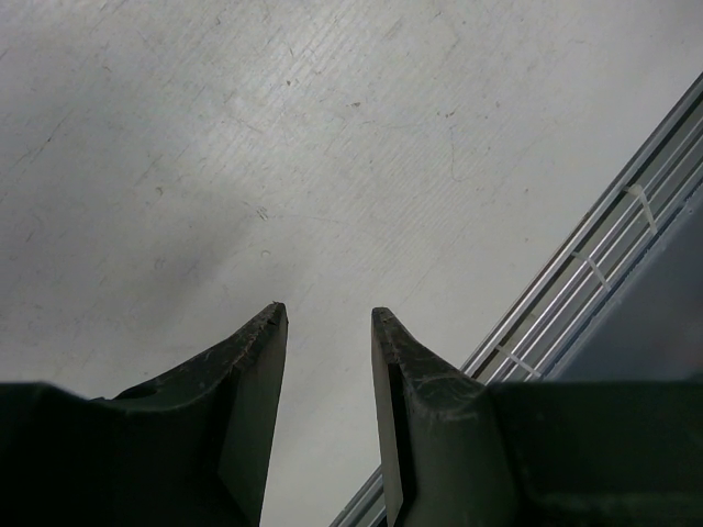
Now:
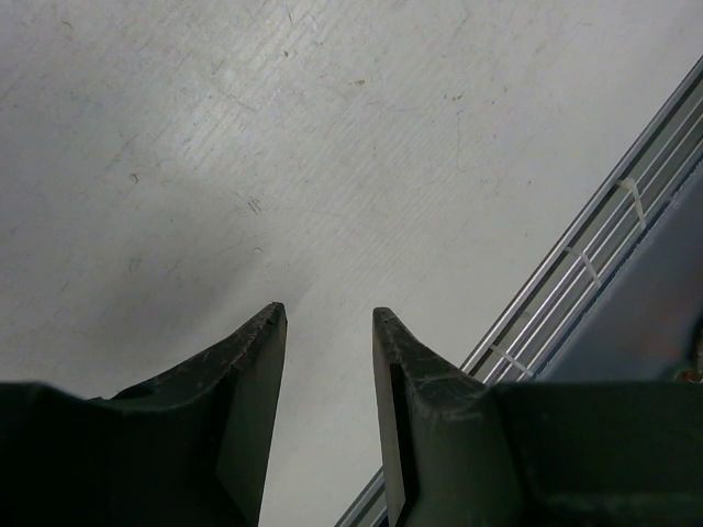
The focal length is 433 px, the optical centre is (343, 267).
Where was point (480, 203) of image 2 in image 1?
[477, 210]
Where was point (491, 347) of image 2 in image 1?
[497, 347]
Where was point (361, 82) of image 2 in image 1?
[358, 104]
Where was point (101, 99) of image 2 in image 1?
[132, 127]
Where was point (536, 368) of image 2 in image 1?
[544, 369]
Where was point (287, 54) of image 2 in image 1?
[289, 83]
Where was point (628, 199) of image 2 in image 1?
[636, 205]
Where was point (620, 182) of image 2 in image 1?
[627, 189]
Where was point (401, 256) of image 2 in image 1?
[400, 259]
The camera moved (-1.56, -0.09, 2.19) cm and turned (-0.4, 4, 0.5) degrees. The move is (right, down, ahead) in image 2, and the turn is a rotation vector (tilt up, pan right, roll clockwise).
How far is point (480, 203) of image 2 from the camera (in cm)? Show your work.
Match in image 1: (477, 210)
Lens distortion: small
Without the rotation = (477, 210) rotated by (0.4, -4, -0.5) degrees = (444, 207)
Shift in x = 444 - 480 = -36 px
Pixels from centre = 444 - 343 = 101 px
Depth = (focal length * move right - pixels from centre * move ahead) / shift = (433 * (-1.56) - 101 * 2.19) / (-36) = (-675.48 - 221.19) / (-36) = -896.67 / (-36) = 24.9 cm
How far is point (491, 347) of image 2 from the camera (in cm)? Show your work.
Match in image 1: (497, 347)
Lens distortion: small
Without the rotation = (497, 347) rotated by (0.4, -4, -0.5) degrees = (464, 341)
Shift in x = 464 - 491 = -27 px
Pixels from centre = 464 - 343 = 121 px
Depth = (focal length * move right - pixels from centre * move ahead) / shift = (433 * (-1.56) - 121 * 2.19) / (-27) = (-675.48 - 264.99) / (-27) = -940.47 / (-27) = 34.8 cm
